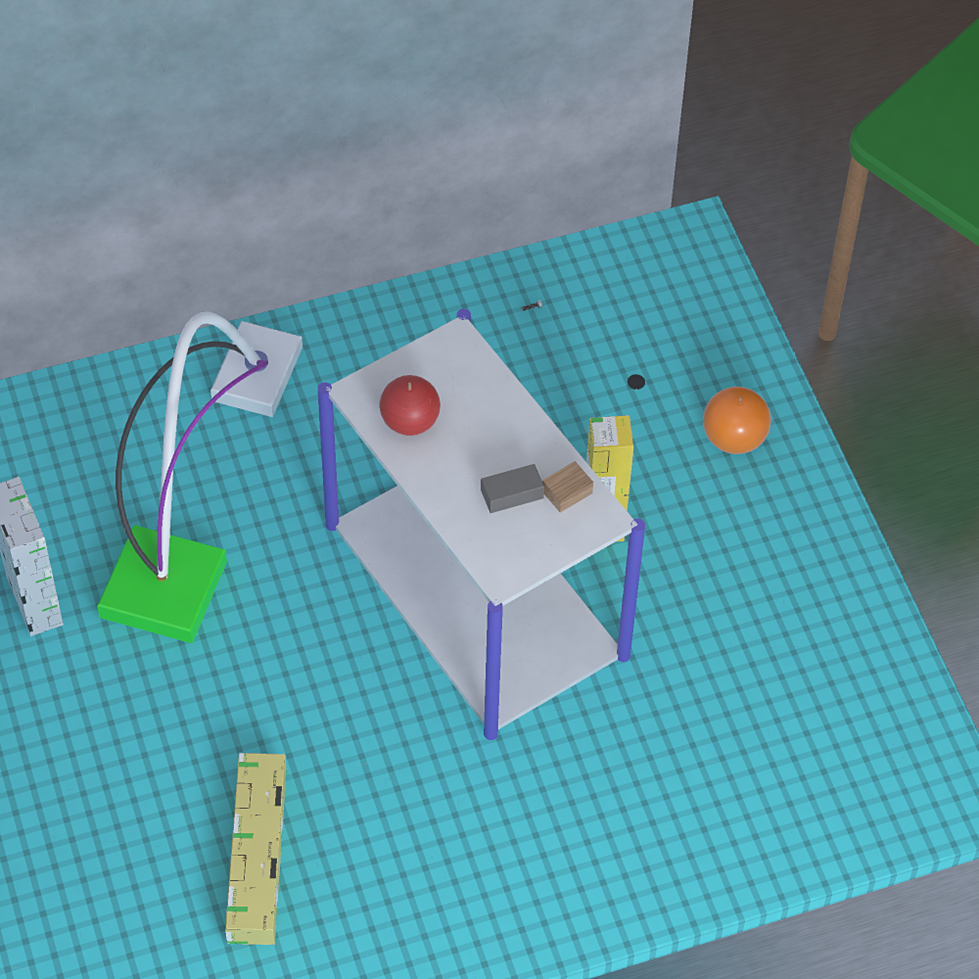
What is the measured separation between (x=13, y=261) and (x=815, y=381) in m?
1.428

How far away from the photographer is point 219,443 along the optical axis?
3.316 metres

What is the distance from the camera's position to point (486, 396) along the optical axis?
9.930 ft

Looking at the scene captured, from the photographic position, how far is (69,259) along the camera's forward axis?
3473mm

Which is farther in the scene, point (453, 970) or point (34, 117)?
point (34, 117)

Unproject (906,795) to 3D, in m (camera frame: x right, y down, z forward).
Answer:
(0.451, 0.331, 3.078)

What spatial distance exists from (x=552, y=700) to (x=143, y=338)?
2.763 feet

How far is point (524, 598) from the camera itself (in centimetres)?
319.8

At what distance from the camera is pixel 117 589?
317.0cm

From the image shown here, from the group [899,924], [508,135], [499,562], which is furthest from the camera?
[899,924]

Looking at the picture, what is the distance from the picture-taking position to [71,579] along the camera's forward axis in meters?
3.212

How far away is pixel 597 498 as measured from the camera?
295.8 cm

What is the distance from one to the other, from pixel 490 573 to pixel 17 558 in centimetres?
52.2

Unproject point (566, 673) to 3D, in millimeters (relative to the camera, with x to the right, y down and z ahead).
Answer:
(85, 203, 3146)

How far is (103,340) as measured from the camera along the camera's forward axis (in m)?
3.625

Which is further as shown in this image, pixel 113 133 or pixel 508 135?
pixel 508 135

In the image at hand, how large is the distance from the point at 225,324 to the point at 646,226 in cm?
57.9

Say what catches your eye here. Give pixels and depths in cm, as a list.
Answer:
- box (256, 849): 298.9 cm
